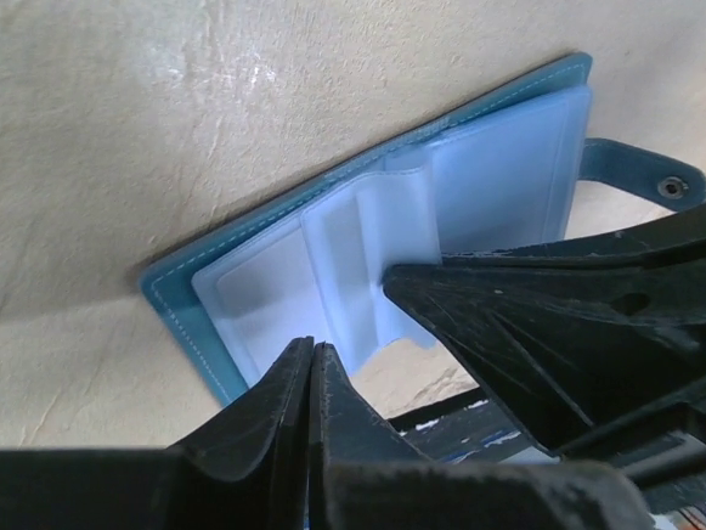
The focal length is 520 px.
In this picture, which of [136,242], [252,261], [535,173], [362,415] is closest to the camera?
[362,415]

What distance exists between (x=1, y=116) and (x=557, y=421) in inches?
6.69

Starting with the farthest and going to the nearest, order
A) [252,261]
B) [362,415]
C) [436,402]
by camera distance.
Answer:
[436,402] > [252,261] > [362,415]

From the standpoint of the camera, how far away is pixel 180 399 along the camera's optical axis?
180 mm

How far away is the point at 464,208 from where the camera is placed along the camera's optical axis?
0.183 metres

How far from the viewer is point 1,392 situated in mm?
137

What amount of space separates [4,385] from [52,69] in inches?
3.45

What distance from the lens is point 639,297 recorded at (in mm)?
137

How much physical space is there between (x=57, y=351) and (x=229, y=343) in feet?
0.162

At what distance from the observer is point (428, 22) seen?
13.6 cm

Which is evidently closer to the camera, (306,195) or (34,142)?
(34,142)

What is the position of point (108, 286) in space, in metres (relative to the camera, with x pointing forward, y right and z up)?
(0.135, -0.064, -0.006)

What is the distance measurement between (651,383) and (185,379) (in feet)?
0.466

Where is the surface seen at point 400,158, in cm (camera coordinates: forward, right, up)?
(15.7, 1.4, 3.2)

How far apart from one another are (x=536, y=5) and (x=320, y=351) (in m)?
0.118

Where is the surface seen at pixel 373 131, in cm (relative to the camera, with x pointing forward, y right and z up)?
(15.0, 0.6, 3.8)

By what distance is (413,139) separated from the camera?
157mm

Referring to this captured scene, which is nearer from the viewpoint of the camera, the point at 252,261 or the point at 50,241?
the point at 50,241

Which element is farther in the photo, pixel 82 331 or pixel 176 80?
pixel 82 331

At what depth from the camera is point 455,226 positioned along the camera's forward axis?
0.611 feet

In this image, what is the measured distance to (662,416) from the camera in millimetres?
139

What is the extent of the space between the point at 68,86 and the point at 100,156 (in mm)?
16

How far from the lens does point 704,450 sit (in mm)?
133
